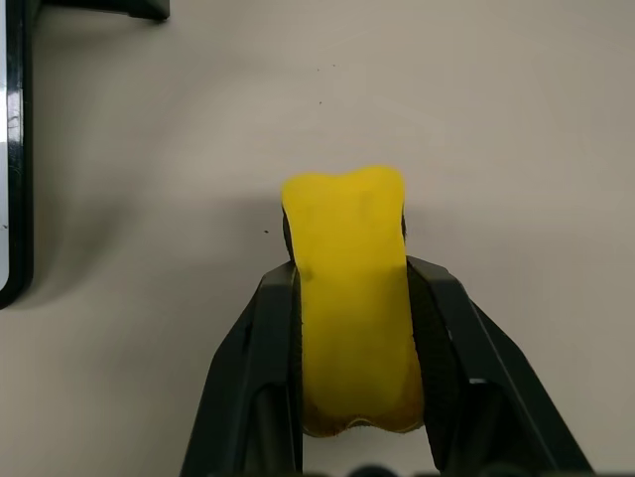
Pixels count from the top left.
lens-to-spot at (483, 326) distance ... 6.9 centimetres
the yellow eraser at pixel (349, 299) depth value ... 8.9 centimetres
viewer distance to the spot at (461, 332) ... 6.7 centimetres
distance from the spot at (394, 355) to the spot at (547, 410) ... 3.1 centimetres
